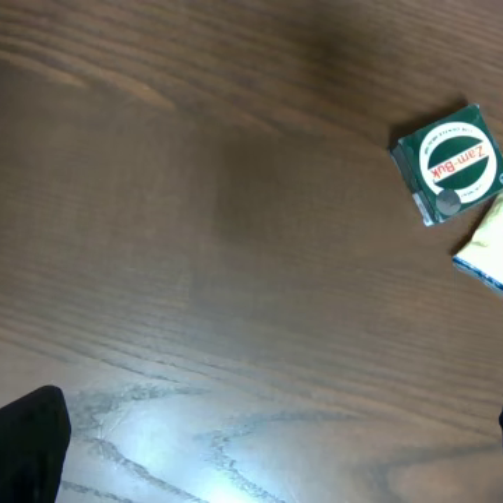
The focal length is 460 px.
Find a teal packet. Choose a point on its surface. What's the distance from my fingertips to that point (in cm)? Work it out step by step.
Where the fingertips would meet: at (277, 413), depth ≈ 9.5 cm
Teal packet: at (447, 155), depth ≈ 30.6 cm
Forward = object depth - fingertip depth = 30.6 - 9.5 = 21.1 cm
Right of the fingertips ≈ 11.3 cm
Down from the fingertips ≈ -9.9 cm
Distance = √(forward² + right² + down²) = √(21.1² + 11.3² + (-9.9)²) = 25.9 cm
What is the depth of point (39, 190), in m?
0.30
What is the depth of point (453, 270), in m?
0.33
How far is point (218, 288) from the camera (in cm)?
30.7
